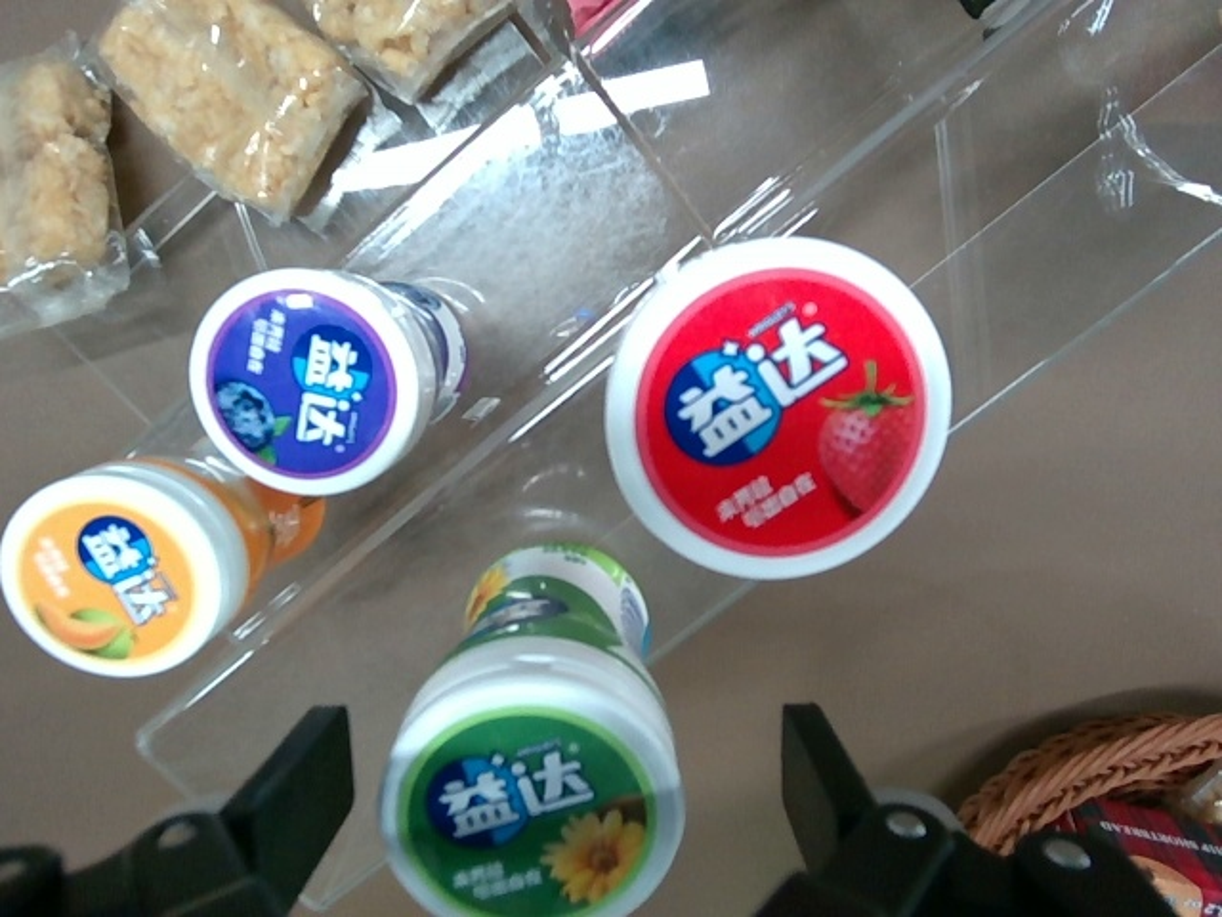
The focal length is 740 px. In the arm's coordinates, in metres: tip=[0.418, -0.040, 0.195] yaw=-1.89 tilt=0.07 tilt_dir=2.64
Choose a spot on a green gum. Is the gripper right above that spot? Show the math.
Green gum: pixel (537, 795)
Going straight down, the gripper lands at: (573, 712)
Offset right in the picture ~ -0.004 m
Offset up in the picture ~ 0.000 m
Picture right, in the arm's axes = (cos(yaw), sin(yaw)) = (cos(-1.89), sin(-1.89)) = (-0.314, -0.949)
Picture up, in the arm's axes = (-sin(yaw), cos(yaw)) = (0.949, -0.314)
Move = offset right * picture right + offset up * picture up = -0.004 * (-0.314, -0.949) + 0.000 * (0.949, -0.314) = (0.001, 0.004) m
Target = tip + move = (0.418, -0.040) + (0.001, 0.004) = (0.419, -0.036) m
Distance to move = sqrt(0.001**2 + 0.004**2) = 0.004 m
Lined up (within 0.02 m)? 0.004 < 0.02, so yes
